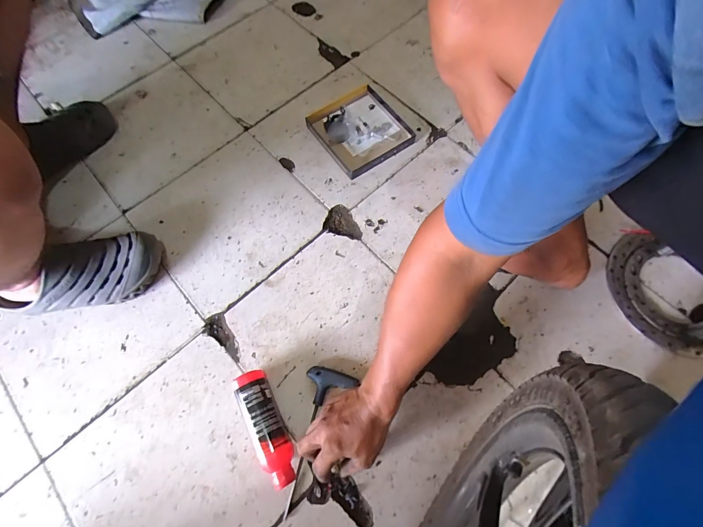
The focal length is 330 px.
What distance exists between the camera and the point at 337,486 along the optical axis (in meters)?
0.479

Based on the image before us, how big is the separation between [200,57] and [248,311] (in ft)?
2.090

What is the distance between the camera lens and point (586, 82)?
177 millimetres

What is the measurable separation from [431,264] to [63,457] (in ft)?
2.014

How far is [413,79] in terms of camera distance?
0.756 meters

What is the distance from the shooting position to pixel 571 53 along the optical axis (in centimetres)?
17.8

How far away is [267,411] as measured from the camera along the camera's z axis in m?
0.483

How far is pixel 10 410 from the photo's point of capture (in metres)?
0.528

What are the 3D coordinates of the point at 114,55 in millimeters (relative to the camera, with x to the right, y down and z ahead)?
(-551, -485, 773)

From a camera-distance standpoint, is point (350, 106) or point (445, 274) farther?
point (350, 106)

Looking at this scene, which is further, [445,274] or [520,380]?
[520,380]

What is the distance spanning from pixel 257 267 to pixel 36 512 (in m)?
0.465

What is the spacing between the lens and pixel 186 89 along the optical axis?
0.750 m

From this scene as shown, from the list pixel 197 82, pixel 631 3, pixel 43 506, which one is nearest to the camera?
pixel 631 3

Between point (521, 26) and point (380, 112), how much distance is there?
1.595ft

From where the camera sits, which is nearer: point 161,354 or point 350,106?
point 161,354

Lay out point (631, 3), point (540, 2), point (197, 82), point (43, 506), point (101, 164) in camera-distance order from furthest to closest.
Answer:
point (197, 82), point (101, 164), point (43, 506), point (540, 2), point (631, 3)

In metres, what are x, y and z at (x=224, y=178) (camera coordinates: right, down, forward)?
(-0.258, -0.172, 0.676)

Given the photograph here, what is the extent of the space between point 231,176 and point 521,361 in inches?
24.92

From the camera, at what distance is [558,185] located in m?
0.211

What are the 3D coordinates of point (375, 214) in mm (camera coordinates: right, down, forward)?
(45, -93, 634)

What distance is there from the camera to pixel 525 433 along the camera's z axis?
0.317m

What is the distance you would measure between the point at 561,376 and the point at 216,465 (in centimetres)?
48.1
